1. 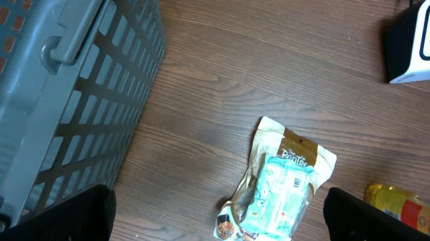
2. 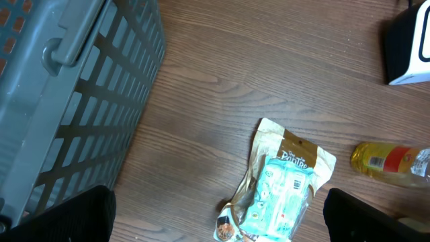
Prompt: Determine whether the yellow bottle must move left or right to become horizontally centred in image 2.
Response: left

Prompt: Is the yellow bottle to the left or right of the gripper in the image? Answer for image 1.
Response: right

